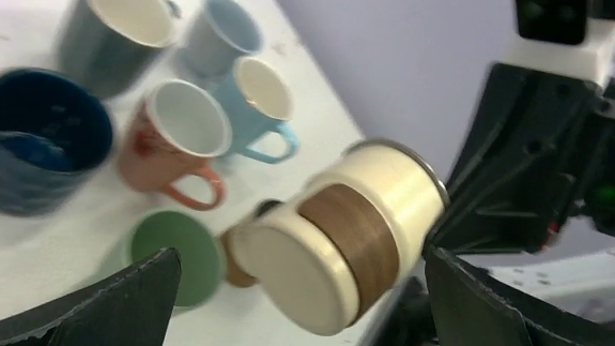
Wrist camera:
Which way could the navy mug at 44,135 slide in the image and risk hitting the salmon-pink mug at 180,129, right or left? right
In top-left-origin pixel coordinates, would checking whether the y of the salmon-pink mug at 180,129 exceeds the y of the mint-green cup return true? no
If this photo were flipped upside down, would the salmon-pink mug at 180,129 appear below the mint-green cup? yes
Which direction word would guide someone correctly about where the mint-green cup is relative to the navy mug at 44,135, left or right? right
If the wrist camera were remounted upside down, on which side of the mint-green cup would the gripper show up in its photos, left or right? left
